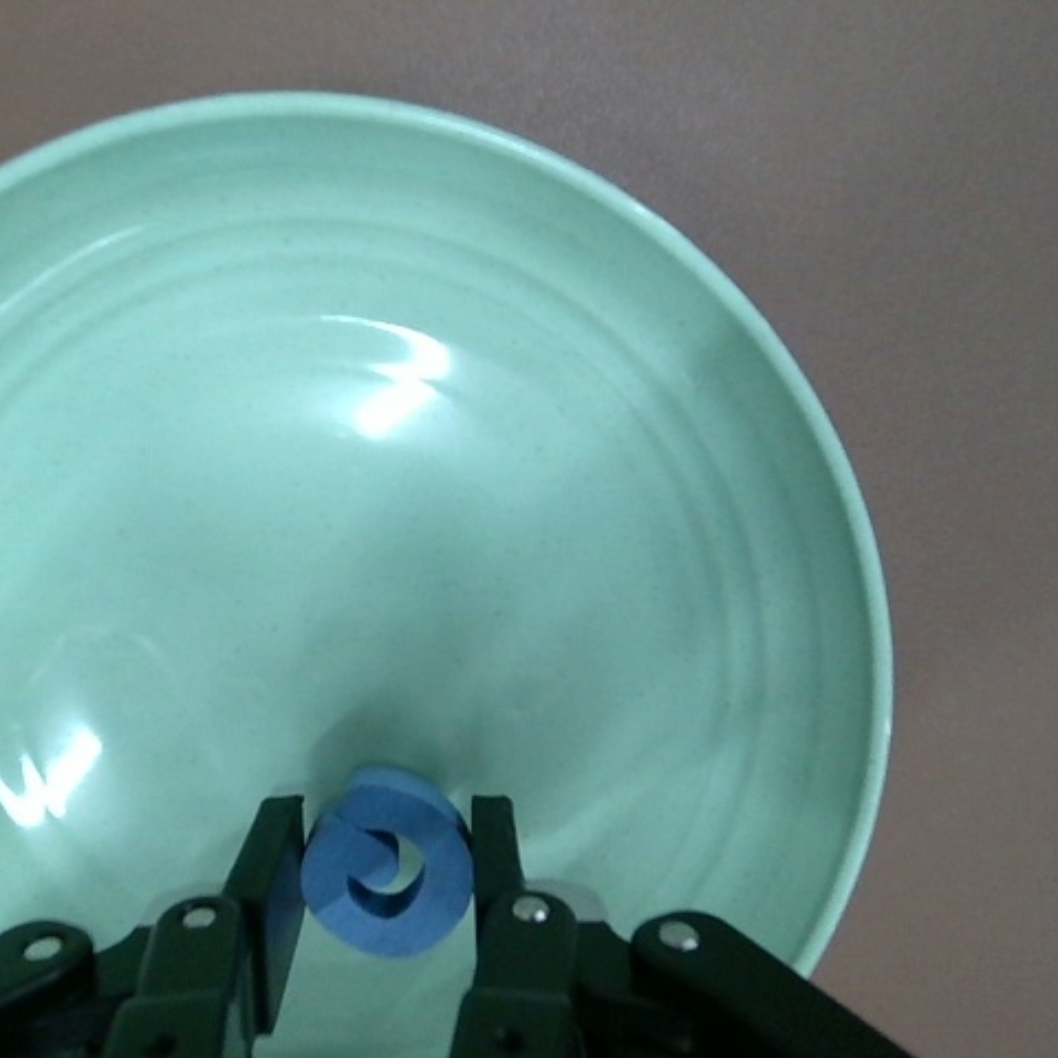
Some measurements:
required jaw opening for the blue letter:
2.9 cm
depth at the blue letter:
14.5 cm
